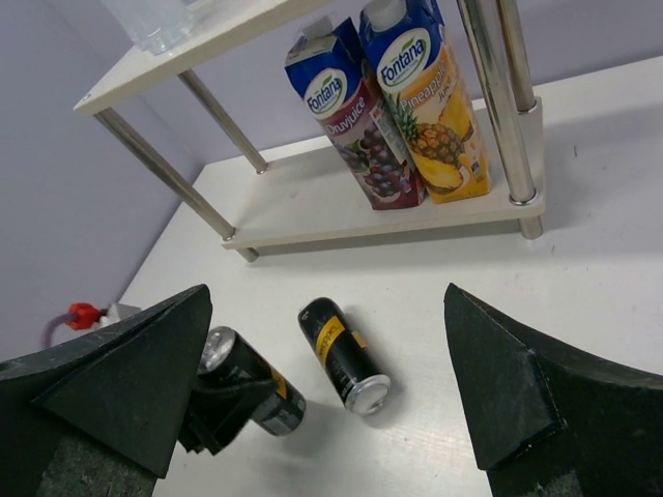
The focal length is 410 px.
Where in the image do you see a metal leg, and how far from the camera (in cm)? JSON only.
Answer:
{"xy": [497, 93], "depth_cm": 35.2}

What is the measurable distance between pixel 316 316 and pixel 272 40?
0.519 m

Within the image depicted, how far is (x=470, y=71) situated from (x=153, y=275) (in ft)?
2.403

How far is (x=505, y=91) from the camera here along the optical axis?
35.0 centimetres

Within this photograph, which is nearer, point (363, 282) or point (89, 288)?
point (363, 282)

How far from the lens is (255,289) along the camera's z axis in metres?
0.676

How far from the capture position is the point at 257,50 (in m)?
0.757

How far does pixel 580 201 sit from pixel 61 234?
89.0 cm

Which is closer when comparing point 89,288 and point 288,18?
point 288,18

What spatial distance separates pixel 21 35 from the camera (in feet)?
2.465

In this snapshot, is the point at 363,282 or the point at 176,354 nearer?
the point at 176,354

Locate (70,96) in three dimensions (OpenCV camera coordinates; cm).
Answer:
(-54.5, -30.4, 81.8)

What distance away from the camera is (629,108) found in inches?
20.95

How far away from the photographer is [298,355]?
0.550 meters

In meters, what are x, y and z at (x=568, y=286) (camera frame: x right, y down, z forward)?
(0.245, 0.043, 0.433)

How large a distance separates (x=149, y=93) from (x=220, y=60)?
0.800ft

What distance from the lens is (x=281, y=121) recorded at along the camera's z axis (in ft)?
2.906

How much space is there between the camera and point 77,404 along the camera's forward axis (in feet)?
0.248
